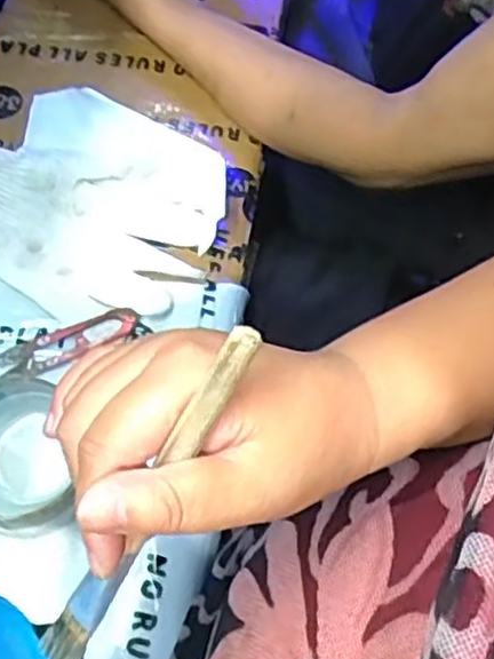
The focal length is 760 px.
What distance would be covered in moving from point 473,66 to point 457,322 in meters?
0.228

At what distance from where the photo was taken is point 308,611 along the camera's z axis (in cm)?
31.5

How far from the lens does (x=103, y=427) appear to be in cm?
24.8

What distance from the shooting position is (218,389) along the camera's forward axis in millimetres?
238

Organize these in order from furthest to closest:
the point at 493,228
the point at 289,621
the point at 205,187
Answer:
the point at 493,228 → the point at 205,187 → the point at 289,621

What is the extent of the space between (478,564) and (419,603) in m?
0.064

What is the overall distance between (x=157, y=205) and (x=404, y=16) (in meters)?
0.312

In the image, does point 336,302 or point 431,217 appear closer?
point 336,302

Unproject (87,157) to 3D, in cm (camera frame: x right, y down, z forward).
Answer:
(-12.0, -13.0, 56.2)

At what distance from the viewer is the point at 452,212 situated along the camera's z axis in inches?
27.54

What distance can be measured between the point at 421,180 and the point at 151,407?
364 mm

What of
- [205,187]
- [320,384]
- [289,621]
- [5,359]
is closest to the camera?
[320,384]

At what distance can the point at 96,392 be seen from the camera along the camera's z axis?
0.876 feet

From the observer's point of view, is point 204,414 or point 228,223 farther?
point 228,223

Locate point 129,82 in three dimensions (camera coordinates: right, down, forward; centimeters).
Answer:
(-9.9, -20.7, 62.3)

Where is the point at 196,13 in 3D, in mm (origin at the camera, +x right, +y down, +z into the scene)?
(-41, -256, 596)

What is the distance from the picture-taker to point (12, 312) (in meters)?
0.517

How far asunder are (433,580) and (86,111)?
17.20 inches

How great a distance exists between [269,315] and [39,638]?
316 mm

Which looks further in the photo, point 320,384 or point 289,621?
point 289,621

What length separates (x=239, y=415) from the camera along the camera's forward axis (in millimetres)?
256

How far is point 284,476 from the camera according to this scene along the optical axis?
0.836 ft

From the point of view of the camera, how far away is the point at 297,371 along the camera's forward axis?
0.273 meters
